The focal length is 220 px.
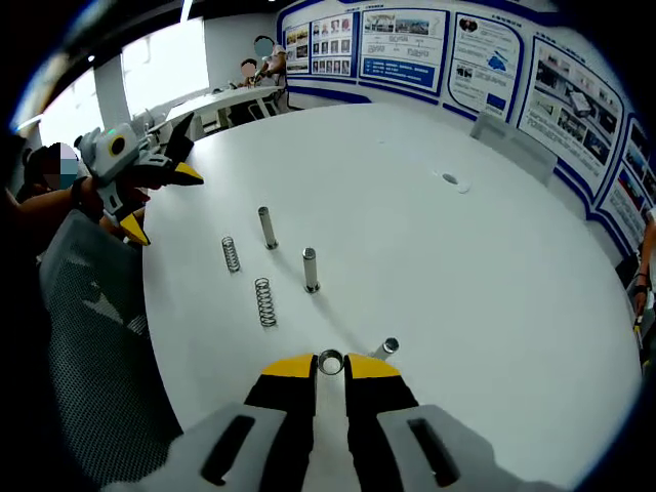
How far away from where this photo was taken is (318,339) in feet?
0.641

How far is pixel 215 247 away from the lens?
26.5cm

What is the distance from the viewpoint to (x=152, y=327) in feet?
0.601

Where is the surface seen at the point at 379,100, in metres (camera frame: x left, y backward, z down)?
(-0.584, -2.116, -1.862)

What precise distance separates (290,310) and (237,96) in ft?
6.885

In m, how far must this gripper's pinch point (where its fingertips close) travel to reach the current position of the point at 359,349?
0.073

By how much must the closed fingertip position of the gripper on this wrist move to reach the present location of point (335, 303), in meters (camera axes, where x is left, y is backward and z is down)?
(0.000, -0.095, -0.010)

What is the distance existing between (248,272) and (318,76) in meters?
3.651

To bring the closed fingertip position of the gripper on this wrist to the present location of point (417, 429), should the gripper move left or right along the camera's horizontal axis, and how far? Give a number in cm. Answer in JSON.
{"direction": "right", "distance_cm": 2.1}

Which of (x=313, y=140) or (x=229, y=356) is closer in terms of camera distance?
(x=229, y=356)

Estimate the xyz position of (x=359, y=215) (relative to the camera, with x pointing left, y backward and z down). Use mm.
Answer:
(-40, -310, -55)

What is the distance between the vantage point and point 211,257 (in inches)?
10.01

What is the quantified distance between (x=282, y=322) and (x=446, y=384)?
177 mm

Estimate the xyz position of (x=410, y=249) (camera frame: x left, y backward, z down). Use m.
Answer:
(-0.103, -0.271, -0.006)

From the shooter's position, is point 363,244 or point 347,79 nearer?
point 363,244

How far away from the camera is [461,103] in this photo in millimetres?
1394

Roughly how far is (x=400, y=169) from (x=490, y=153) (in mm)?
566

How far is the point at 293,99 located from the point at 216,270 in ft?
14.190

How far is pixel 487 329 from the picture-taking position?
196 millimetres

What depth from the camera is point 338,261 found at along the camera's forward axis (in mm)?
256

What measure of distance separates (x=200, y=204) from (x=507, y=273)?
1.707ft

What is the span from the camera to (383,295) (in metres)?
0.228

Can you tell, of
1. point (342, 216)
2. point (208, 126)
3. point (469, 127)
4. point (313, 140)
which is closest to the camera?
point (342, 216)

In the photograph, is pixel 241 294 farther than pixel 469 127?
No

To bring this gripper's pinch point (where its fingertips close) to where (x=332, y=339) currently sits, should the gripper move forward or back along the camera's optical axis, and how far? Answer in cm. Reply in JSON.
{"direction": "forward", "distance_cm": 7.0}

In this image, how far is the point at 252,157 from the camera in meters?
0.442

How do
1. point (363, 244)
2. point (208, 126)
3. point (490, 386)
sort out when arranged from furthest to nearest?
1. point (208, 126)
2. point (363, 244)
3. point (490, 386)
